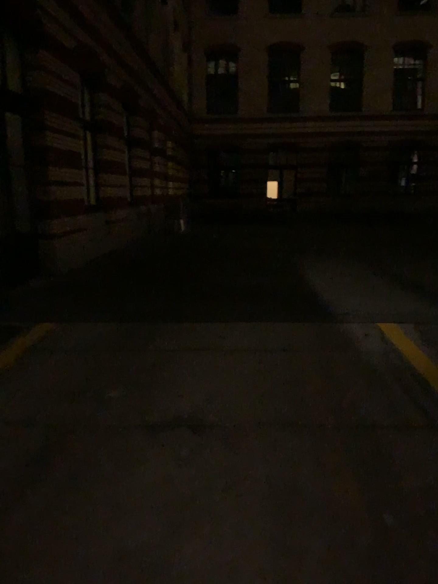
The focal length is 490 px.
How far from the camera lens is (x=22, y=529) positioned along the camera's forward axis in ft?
6.73

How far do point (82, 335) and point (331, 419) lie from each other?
2.39 m

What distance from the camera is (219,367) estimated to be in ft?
11.9

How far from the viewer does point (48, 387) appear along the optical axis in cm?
333

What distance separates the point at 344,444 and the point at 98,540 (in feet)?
4.44

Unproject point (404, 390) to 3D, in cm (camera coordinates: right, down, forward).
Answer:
(124, 70, 325)

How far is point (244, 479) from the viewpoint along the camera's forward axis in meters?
2.35

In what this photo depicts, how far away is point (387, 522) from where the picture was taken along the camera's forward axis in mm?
2074

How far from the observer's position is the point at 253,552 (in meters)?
1.92

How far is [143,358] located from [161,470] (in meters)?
1.47

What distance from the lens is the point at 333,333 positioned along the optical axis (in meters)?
4.34

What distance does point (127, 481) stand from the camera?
2.34 metres

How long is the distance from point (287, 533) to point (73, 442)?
1.28 m

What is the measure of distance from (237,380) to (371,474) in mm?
1225

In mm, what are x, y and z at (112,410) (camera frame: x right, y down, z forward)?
(-659, 776, 3016)

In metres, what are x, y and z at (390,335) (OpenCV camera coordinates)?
(1.48, 0.43, 4.20)

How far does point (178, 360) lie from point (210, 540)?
187 centimetres

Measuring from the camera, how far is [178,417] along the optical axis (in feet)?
9.59
